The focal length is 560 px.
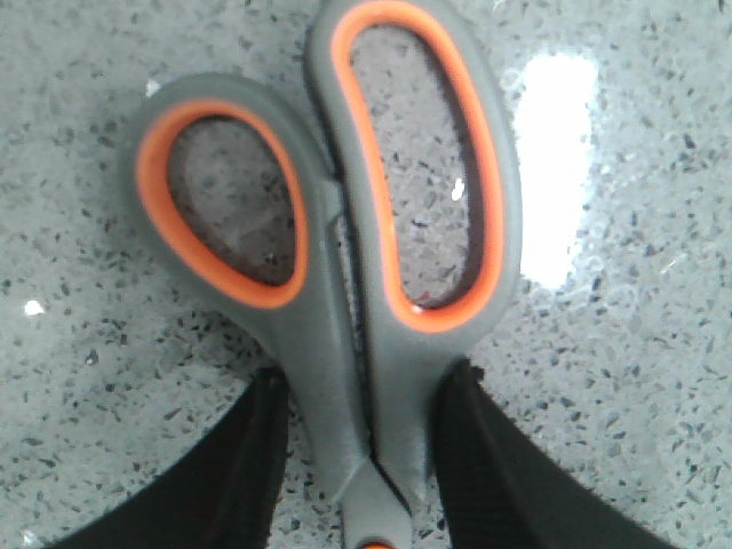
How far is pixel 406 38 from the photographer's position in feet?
0.376

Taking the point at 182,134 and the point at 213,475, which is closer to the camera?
the point at 213,475

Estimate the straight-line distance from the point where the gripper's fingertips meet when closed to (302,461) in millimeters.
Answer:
24

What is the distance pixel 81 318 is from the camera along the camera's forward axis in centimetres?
12.7

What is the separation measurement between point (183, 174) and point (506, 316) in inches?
2.98

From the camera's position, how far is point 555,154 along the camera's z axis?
0.117m

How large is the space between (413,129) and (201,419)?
0.080m

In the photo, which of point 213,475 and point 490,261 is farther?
point 490,261

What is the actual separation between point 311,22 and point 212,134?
3.1 centimetres

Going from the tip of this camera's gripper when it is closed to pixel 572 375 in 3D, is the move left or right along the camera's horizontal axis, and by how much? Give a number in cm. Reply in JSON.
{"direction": "right", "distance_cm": 4.5}

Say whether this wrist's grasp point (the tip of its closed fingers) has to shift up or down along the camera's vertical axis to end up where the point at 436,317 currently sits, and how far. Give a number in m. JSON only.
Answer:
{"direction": "up", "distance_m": 0.020}

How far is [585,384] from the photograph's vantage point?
0.124m

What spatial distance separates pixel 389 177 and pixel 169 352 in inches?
2.47

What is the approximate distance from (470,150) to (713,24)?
5.2 cm

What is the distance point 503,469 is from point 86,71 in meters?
0.111

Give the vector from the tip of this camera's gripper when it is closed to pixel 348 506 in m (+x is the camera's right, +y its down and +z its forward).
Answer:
(-0.003, 0.020, 0.002)

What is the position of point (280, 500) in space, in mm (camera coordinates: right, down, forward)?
(-20, 57, 131)

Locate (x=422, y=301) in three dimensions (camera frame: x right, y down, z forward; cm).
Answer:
(1.2, 1.1, 12.3)

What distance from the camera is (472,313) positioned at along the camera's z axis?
113 mm

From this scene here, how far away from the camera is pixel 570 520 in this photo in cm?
6.7

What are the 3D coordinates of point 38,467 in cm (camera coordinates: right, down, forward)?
(-7.7, 5.0, 13.3)

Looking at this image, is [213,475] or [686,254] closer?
[213,475]

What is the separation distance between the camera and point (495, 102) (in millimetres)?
112

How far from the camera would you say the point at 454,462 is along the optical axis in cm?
10.2

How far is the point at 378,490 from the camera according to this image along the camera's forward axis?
118 millimetres
